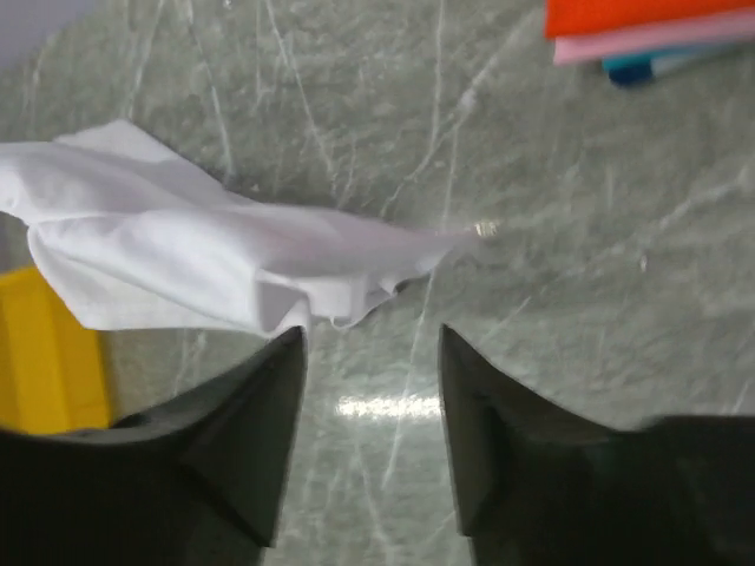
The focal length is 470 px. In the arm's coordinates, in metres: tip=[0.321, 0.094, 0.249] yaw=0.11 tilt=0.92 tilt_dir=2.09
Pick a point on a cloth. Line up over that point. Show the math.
Cloth: at (733, 26)
Spot straight below the gripper: (526, 289)
Offset right in the image ≈ 0.121 m
Offset up in the image ≈ 0.154 m
Image right, in the arm's axes = (cos(yaw), sin(yaw)) = (cos(0.11), sin(0.11)) = (0.994, 0.110)
Image up, in the arm's axes = (-sin(yaw), cos(yaw)) = (-0.110, 0.994)
Move = offset right · image right + offset up · image up = 0.121 · (0.994, 0.110) + 0.154 · (-0.110, 0.994) = (0.103, 0.166) m
Goal = tip + move = (0.321, 0.094) + (0.103, 0.166) = (0.424, 0.260) m
Length of the move = √(0.103² + 0.166²) = 0.195 m
Lined up already (within 0.02 m)? 0.195 ≥ 0.02, so no
